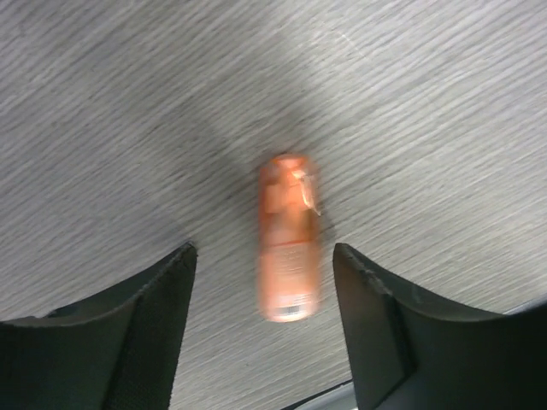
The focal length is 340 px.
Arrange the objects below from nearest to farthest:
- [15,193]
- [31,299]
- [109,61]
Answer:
[109,61] → [15,193] → [31,299]

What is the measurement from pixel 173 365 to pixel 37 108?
0.327ft

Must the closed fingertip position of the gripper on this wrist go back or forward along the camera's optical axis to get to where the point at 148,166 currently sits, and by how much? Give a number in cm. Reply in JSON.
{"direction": "back", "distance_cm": 2.0}

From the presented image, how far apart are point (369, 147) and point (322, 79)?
0.03 meters

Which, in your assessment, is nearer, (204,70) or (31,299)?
(204,70)

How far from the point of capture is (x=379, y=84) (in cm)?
12.3

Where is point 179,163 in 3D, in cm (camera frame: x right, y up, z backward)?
(-3.7, 1.7, -13.0)

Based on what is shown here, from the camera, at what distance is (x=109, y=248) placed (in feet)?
0.48

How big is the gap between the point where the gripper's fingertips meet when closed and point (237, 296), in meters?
0.04

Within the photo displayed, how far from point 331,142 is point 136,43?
0.251ft

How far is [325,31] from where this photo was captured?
4.38 inches

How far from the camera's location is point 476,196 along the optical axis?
0.15 metres

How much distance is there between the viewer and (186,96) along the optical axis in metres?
0.12

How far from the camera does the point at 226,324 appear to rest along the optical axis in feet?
0.59

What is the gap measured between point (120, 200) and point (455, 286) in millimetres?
177

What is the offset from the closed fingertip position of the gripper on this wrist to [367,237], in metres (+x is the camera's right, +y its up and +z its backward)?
(0.047, 0.004, -0.010)

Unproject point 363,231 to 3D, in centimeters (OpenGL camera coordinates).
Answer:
(4.2, -1.2, -15.8)

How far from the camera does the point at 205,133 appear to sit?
125mm

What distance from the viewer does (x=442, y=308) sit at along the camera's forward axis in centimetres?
7.6

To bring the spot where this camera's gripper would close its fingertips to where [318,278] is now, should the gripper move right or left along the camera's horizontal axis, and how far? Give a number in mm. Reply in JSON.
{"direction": "right", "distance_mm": 25}

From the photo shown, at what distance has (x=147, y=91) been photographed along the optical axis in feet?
0.38

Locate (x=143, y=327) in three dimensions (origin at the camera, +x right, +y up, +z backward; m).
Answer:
(-0.034, -0.031, -0.086)

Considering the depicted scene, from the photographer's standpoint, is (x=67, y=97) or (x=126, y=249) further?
(x=126, y=249)

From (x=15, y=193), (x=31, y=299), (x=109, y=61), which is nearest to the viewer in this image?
(x=109, y=61)

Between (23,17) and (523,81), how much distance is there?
17.4cm

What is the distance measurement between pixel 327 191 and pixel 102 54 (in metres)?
0.10
